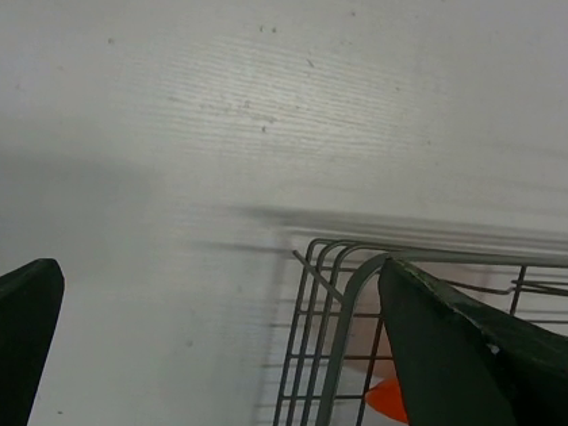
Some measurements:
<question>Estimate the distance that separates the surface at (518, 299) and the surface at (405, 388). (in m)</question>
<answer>0.322 meters.</answer>
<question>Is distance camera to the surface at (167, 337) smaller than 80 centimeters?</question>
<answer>Yes.</answer>
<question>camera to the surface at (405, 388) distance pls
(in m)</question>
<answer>0.131 meters.</answer>
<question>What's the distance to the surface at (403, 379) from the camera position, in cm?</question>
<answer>13.1 centimeters.</answer>
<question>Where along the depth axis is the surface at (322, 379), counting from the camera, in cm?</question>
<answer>36.8 centimeters.</answer>
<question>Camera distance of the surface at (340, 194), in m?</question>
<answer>0.347 meters.</answer>
